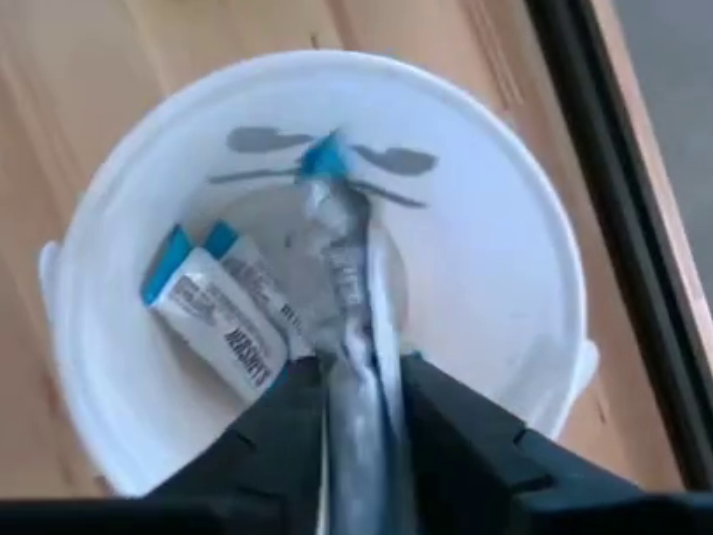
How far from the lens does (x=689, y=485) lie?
0.306m

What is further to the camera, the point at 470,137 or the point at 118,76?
the point at 118,76

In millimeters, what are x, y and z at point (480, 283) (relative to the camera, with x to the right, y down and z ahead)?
(44, 6, 205)

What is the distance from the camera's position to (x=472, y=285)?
8.27 inches

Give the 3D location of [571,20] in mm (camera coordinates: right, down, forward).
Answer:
(104, -120, 287)

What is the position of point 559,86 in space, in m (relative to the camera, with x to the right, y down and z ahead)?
(0.101, -0.090, 0.294)

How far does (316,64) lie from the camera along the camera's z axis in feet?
0.512

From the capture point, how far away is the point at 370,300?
0.327 feet

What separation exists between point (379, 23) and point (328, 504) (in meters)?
0.244

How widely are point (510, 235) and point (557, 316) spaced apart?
29 millimetres

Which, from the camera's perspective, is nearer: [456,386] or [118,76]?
[456,386]

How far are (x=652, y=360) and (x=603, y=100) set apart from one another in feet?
0.436

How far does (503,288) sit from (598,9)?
6.91 inches

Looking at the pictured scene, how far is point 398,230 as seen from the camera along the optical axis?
24.6cm

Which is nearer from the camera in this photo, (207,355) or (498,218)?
(498,218)

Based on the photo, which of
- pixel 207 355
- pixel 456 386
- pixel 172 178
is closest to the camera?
pixel 456 386

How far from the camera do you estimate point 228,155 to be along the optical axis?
19.6 centimetres

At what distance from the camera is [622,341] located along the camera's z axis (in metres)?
0.302

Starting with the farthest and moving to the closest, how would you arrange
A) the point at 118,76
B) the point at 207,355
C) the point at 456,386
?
the point at 118,76 > the point at 207,355 > the point at 456,386

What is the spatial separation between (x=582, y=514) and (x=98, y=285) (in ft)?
0.457

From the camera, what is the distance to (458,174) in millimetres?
191

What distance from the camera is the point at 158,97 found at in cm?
25.7

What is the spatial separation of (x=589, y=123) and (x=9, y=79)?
0.275m
